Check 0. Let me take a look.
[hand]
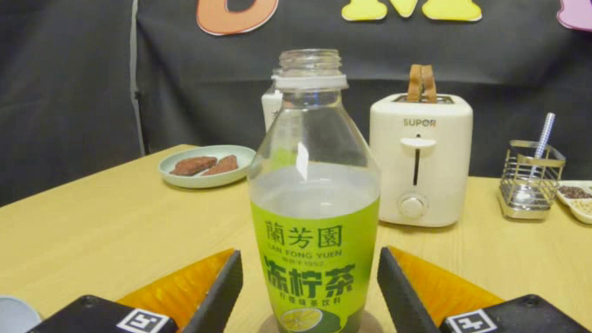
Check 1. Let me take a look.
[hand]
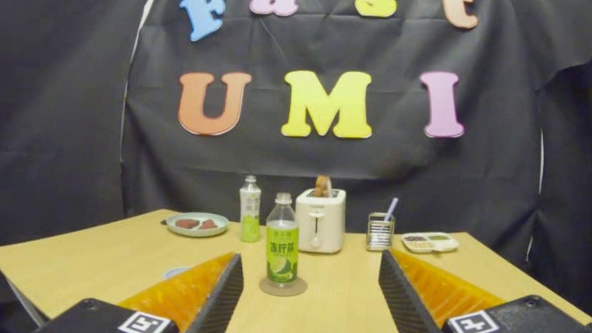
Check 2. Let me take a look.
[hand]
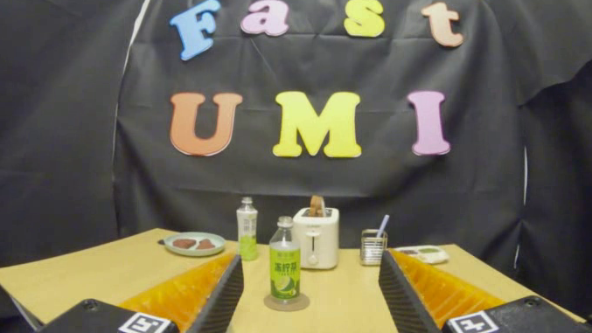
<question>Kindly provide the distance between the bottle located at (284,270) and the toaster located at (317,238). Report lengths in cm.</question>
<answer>22.0 centimeters</answer>
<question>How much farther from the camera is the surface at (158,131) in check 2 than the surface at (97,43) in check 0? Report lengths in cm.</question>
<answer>41.0 centimeters</answer>
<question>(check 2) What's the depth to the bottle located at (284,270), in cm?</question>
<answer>51.9 centimeters</answer>
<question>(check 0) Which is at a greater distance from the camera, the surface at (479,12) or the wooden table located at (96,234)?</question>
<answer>The surface at (479,12)</answer>
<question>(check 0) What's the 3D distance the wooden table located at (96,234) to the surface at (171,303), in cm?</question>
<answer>33.5 centimeters</answer>
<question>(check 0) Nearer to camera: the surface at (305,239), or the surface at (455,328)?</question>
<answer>The surface at (455,328)</answer>
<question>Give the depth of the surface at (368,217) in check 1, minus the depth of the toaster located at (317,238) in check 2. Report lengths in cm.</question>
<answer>23.7 centimeters</answer>
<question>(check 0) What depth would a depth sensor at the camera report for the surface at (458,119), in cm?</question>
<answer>27.0 centimeters</answer>
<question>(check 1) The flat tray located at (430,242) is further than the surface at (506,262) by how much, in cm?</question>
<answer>17.1 centimeters</answer>
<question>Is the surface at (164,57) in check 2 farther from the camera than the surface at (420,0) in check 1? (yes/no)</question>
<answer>Yes</answer>
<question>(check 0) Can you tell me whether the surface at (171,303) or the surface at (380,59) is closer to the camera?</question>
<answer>The surface at (171,303)</answer>
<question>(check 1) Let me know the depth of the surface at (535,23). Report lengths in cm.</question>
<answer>65.7 centimeters</answer>
